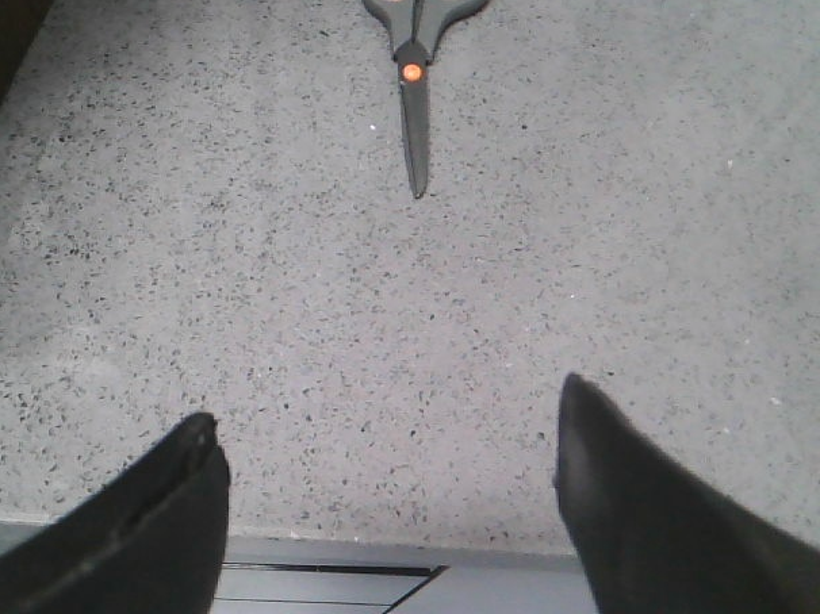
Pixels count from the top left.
How far to the side of the end effector does the scissors lie? I need it in millimeters. Number only. Positive means right.
14
In the end effector frame, what up/down move lines me up with the scissors? I need it in millimeters. Number only. Use signs: + is up.
74
In gripper-forward terms, how far away is the scissors from the tips? I need it in millimeters. Number only.
324
